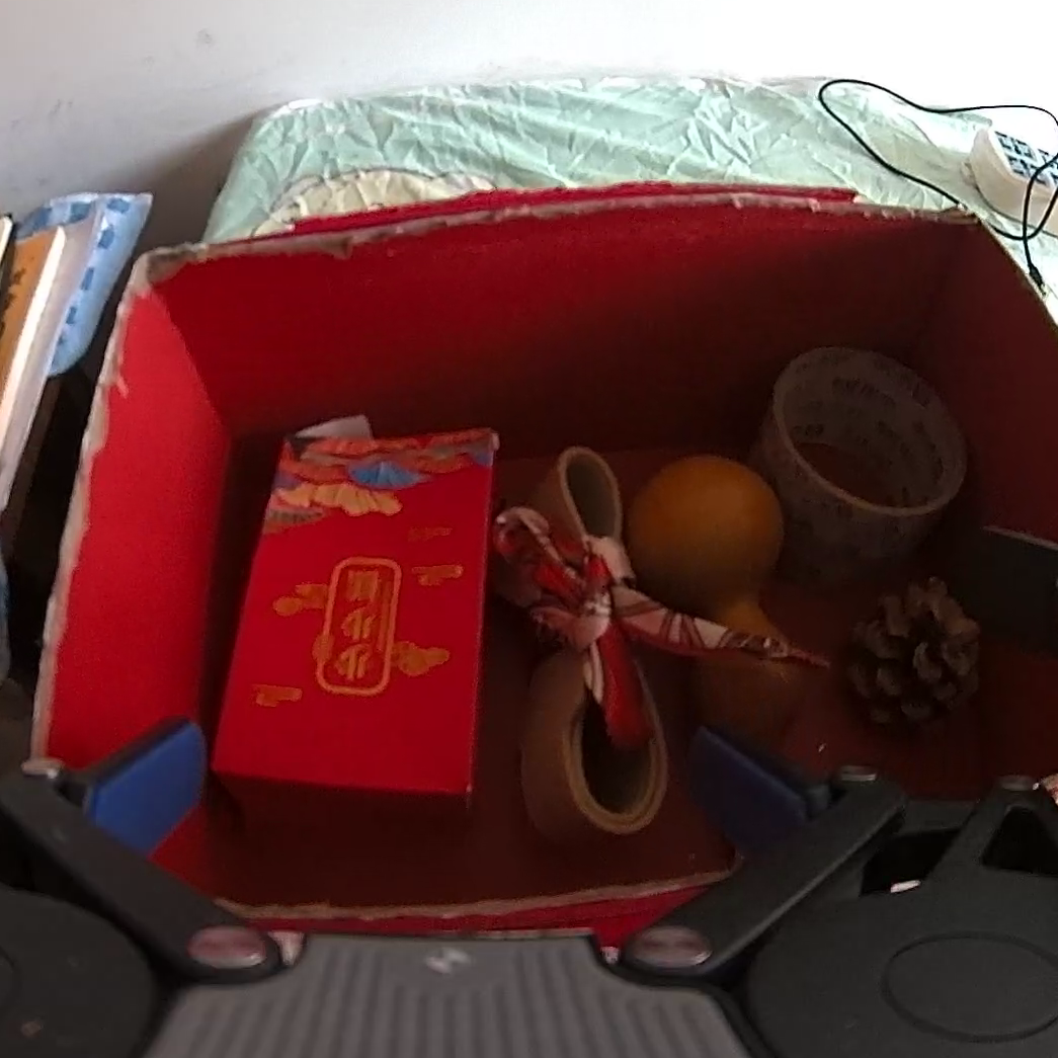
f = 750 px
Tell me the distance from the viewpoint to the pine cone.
The camera sees the pine cone at a depth of 22.7 cm.
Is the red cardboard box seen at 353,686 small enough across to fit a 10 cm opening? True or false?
true
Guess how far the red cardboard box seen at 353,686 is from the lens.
Looking through the camera, the red cardboard box seen at 353,686 is about 22.9 cm away.
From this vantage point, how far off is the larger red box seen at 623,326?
The camera sees the larger red box seen at 623,326 at a depth of 25.8 cm.
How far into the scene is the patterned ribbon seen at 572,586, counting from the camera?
The depth of the patterned ribbon seen at 572,586 is 23.2 cm.
